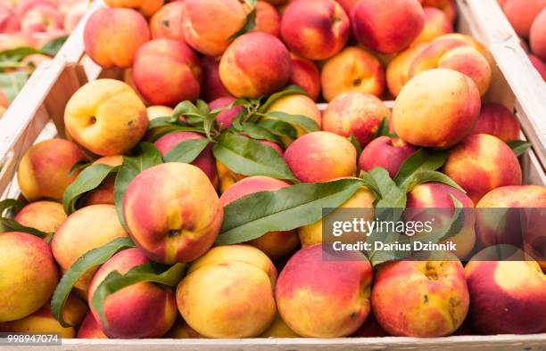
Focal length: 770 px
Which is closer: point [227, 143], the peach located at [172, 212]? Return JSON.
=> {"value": "peach located at [172, 212]"}
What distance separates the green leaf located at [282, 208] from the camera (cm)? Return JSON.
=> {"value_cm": 56.6}
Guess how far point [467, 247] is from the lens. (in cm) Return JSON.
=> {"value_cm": 56.7}
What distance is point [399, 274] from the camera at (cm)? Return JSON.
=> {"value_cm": 51.5}
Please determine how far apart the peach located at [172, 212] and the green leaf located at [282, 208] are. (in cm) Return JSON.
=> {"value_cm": 9.2}
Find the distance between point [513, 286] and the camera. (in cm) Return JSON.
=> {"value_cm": 51.6}
